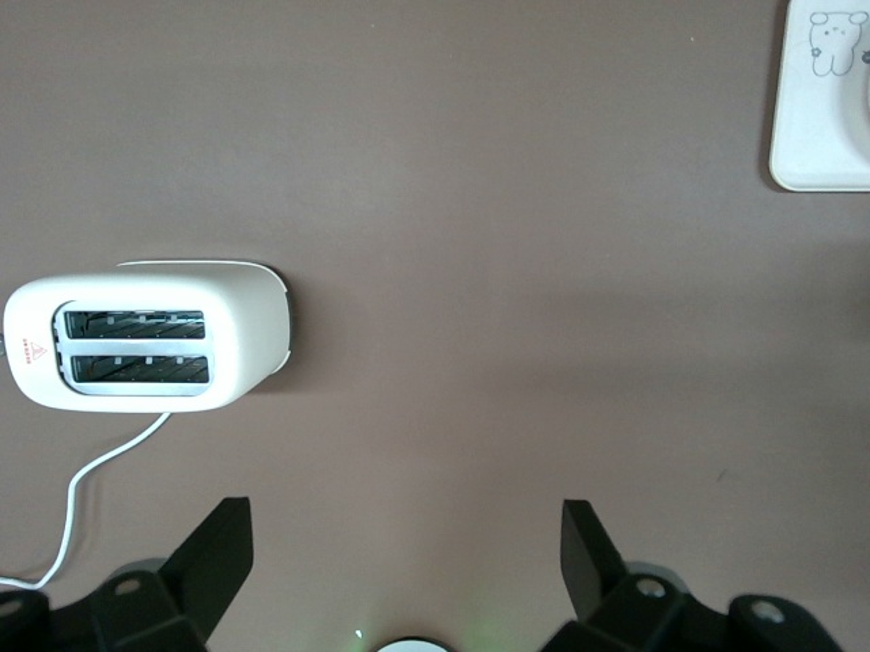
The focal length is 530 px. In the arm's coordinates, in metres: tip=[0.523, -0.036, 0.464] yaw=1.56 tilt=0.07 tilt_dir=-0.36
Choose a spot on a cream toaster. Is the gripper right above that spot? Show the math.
Cream toaster: at (150, 338)
Spot straight below the gripper: (439, 324)
Error right in the picture ≈ -0.274 m
Error up in the picture ≈ 0.010 m, ignoring height (the point only appears below the landing spot because of the viewpoint)
Picture right, in the arm's axes = (cos(yaw), sin(yaw)) = (cos(1.56), sin(1.56)) = (0.011, 1.000)
Picture up, in the arm's axes = (-sin(yaw), cos(yaw)) = (-1.000, 0.011)
Move = error right × picture right + error up × picture up = -0.274 × (0.011, 1.000) + 0.010 × (-1.000, 0.011) = (-0.013, -0.274) m
Target = tip + move = (0.523, -0.036) + (-0.013, -0.274) = (0.510, -0.310) m
Length of the move = √((-0.013)² + (-0.274)²) = 0.274 m
Lined up (within 0.02 m)? 0.274 ≥ 0.02, so no
